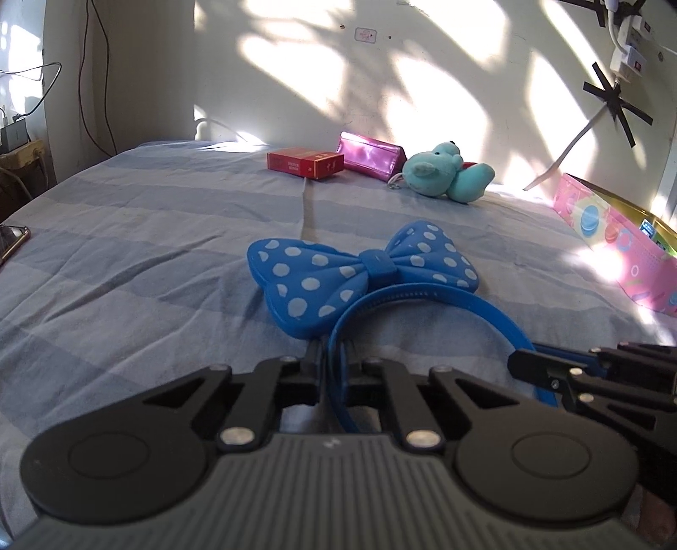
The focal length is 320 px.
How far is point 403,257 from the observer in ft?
0.685

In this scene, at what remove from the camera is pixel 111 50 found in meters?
0.411

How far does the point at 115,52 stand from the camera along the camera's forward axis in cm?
41.5

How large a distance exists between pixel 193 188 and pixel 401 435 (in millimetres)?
345

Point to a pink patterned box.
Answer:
[617,250]

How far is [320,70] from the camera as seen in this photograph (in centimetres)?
44.3

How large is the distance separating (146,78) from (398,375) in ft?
2.200

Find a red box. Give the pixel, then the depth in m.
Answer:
(305, 163), 0.363 m

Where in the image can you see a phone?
(10, 241)

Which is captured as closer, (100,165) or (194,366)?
(194,366)

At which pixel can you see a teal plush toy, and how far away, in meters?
(444,173), 0.340 meters

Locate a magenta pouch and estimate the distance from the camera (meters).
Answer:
(370, 156), 0.407 meters

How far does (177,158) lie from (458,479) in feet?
1.680

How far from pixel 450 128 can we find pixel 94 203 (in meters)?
0.542

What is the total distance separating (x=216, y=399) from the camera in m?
0.076

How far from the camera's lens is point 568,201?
40.5 cm

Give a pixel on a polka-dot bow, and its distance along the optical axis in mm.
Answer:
(363, 275), 187 mm

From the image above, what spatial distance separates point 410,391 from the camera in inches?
3.17

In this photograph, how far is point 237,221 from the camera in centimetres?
27.3

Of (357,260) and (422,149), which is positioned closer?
(357,260)

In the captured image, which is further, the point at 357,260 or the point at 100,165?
the point at 100,165

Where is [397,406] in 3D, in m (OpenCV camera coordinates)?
(0.017, 0.033, 0.072)

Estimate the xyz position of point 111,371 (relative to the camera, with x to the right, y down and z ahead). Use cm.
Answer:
(-11.7, 5.4, 13.4)
